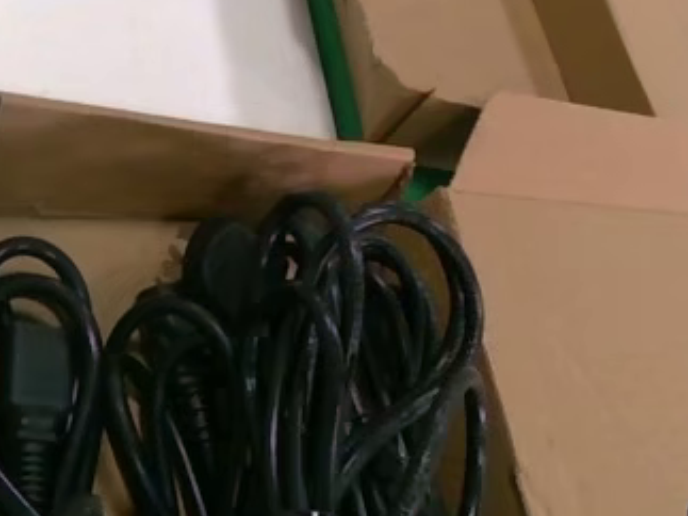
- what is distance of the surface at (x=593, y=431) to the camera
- Relative to the camera, the surface at (x=593, y=431) sits at a depth of 34.5 cm.
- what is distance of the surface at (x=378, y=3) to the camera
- Relative to the camera, the surface at (x=378, y=3) sits at a depth of 47.2 cm.
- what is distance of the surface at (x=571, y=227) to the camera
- Relative to the camera, the surface at (x=571, y=227) sits at a depth of 39.3 cm.
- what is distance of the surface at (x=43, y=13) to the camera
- Relative to the camera, the surface at (x=43, y=13) sits at a depth of 36.0 cm.
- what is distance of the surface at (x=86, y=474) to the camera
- Relative to the camera, the surface at (x=86, y=474) sits at a depth of 26.7 cm.
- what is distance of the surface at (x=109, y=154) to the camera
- Relative to the camera, the surface at (x=109, y=154) sits at a depth of 29.5 cm.
